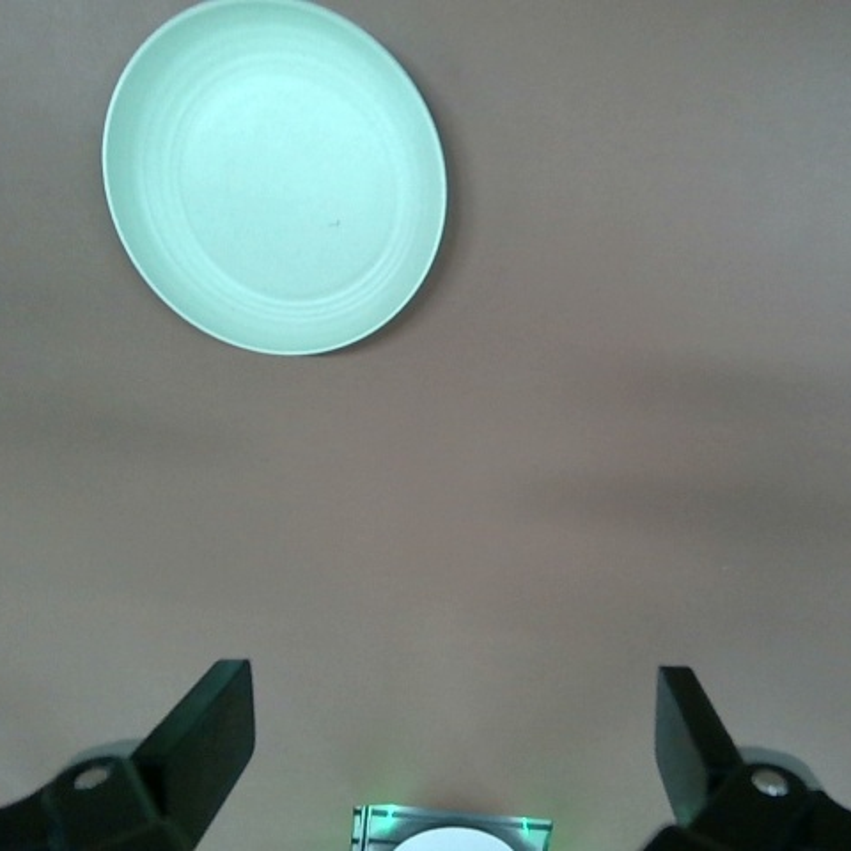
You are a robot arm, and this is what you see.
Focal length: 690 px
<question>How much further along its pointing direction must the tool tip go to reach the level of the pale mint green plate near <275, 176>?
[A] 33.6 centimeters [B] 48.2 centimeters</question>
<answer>A</answer>
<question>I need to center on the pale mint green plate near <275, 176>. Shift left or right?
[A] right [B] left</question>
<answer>B</answer>
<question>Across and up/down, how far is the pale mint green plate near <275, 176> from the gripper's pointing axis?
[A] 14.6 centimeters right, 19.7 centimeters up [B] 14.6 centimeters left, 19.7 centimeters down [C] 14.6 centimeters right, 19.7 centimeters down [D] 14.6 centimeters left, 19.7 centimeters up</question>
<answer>D</answer>
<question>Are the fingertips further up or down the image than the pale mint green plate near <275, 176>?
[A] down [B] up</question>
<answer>A</answer>
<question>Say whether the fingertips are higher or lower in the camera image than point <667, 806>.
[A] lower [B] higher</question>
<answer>B</answer>
